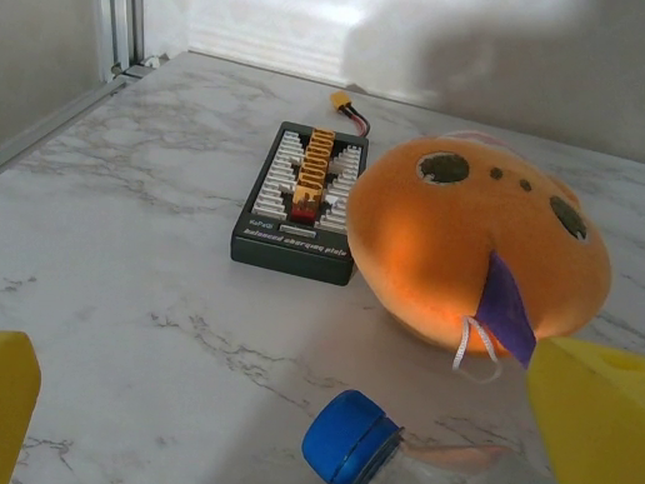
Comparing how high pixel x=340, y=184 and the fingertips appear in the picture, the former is higher.
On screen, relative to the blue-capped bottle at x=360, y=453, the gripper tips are higher.
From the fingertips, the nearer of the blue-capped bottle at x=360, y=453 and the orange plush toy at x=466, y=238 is the blue-capped bottle.
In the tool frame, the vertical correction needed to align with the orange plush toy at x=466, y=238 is 3.0 cm down.
